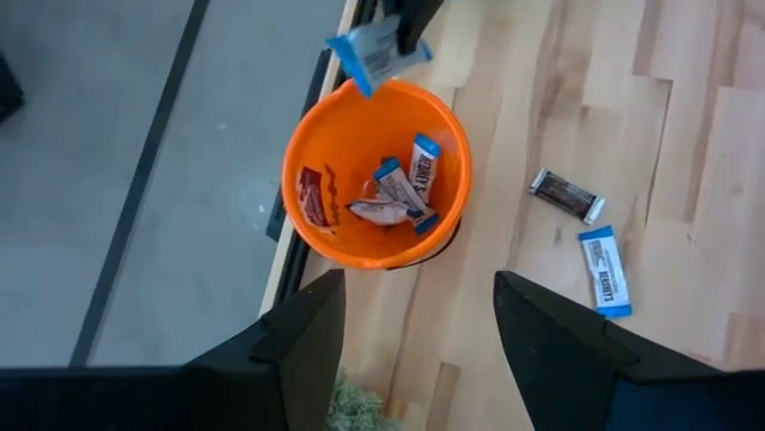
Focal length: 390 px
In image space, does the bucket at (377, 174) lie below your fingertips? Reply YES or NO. NO
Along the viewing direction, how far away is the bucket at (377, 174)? about 0.44m
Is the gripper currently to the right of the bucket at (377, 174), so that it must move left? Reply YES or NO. YES
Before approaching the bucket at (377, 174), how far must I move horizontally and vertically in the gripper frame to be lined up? 0.02m to the left / 0.05m down
